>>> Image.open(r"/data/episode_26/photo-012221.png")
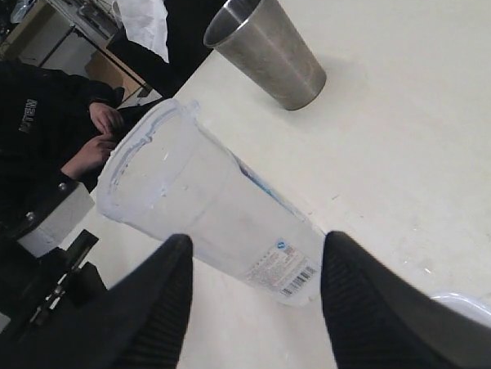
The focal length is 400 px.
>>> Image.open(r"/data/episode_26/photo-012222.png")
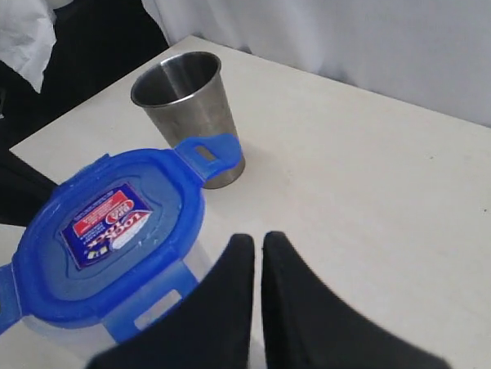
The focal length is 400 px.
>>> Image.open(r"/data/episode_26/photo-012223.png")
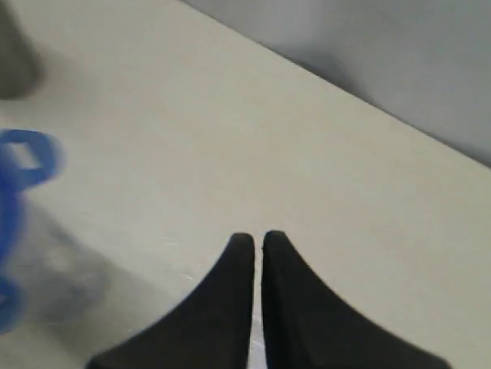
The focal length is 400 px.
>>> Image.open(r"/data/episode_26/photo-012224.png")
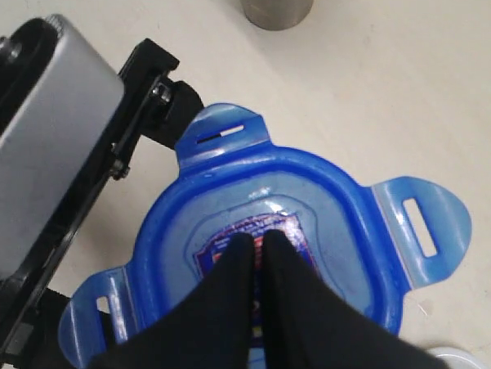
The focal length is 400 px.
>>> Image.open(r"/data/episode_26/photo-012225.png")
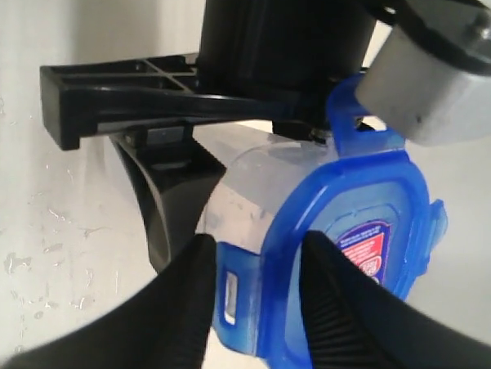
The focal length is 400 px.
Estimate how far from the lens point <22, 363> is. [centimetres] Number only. 5.4
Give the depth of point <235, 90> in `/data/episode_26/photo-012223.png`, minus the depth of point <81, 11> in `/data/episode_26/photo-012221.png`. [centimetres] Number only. -261.0
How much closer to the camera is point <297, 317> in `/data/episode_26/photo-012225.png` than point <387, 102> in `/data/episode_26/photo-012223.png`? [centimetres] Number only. 30.8
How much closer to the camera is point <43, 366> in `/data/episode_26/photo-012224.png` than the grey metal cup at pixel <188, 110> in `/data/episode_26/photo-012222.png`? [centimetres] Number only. 20.2
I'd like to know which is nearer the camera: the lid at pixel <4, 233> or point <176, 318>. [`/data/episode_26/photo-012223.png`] point <176, 318>
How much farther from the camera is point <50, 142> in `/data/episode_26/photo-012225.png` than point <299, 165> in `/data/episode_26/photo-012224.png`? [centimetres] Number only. 11.9
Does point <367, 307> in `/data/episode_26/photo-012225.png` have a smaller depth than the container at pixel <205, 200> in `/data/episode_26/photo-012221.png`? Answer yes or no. yes
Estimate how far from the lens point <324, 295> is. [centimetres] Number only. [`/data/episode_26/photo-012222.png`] 8.1
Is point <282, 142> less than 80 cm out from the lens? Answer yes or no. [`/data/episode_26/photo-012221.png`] yes
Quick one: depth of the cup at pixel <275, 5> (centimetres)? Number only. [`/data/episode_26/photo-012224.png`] 29.7
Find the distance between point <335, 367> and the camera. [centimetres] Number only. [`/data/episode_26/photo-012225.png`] 8.0
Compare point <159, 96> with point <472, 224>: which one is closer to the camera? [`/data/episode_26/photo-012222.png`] point <472, 224>
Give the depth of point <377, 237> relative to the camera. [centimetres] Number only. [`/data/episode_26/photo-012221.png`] 29.6
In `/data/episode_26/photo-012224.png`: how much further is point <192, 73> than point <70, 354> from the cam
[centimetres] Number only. 19.8
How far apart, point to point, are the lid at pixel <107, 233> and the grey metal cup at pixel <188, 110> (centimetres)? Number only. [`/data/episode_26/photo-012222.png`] 19.4
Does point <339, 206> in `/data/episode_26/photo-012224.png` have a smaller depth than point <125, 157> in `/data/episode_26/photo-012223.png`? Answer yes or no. yes
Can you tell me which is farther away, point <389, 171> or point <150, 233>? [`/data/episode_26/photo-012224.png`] point <389, 171>
